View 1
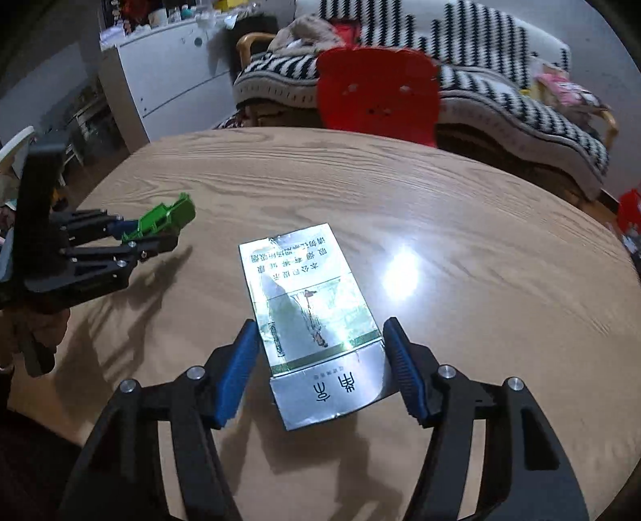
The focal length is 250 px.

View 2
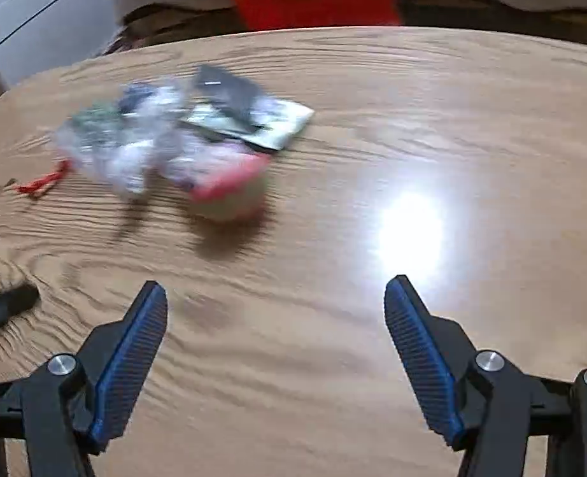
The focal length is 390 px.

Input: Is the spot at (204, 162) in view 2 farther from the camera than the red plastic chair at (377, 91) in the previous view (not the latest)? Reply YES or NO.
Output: NO
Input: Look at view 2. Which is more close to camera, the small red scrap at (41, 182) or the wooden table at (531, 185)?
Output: wooden table
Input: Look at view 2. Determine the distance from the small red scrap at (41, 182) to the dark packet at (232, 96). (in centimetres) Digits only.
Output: 22.0
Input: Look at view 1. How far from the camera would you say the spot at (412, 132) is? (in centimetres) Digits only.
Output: 58.0
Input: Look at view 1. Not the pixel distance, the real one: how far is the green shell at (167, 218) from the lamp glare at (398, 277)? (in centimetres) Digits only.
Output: 20.7
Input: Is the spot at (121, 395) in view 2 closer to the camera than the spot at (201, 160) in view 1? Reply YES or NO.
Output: YES
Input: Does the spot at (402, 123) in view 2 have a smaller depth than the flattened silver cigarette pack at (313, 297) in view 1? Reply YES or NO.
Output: NO
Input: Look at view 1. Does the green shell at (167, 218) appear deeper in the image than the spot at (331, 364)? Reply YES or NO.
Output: YES
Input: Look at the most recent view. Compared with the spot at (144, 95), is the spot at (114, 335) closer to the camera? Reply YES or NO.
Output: YES
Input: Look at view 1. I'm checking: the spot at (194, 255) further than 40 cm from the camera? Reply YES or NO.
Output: NO
